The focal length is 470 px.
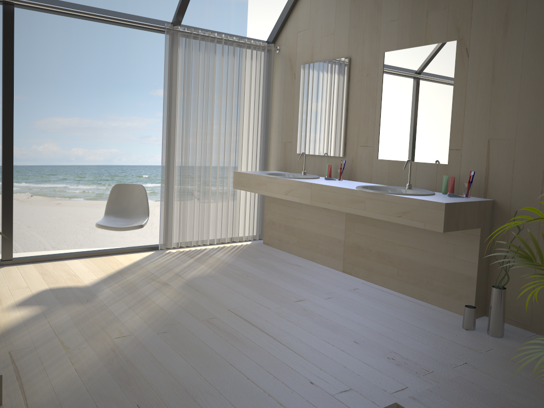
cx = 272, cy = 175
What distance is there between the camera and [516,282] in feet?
9.65

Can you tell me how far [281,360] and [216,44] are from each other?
3.15 metres

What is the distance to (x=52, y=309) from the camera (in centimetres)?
287

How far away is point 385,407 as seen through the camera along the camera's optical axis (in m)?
1.97

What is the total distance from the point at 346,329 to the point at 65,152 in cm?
1248

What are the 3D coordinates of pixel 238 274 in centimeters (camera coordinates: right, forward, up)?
(-27, 381, -80)

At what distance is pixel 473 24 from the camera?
316 centimetres

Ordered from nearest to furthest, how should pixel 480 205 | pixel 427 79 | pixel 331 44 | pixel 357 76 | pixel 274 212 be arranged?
pixel 480 205, pixel 427 79, pixel 357 76, pixel 331 44, pixel 274 212

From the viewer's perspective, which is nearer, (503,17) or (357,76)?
(503,17)

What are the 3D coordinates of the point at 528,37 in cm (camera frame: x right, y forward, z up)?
(157, 287, 84)

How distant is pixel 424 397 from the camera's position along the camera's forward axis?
2062 millimetres

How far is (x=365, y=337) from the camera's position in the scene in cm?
268

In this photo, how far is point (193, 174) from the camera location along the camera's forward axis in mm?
4524

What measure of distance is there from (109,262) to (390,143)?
2.54 meters

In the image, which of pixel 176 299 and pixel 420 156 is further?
pixel 420 156

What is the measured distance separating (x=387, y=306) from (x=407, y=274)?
0.36 meters

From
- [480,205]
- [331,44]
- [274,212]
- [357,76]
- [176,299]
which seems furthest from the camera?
[274,212]

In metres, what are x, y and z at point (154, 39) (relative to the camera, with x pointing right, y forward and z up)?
(-3.53, 14.11, 4.09)

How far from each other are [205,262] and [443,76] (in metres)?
2.46

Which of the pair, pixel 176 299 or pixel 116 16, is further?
pixel 116 16

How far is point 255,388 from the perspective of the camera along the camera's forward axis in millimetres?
2072

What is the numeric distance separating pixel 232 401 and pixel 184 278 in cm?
175

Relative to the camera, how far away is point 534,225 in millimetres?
2847
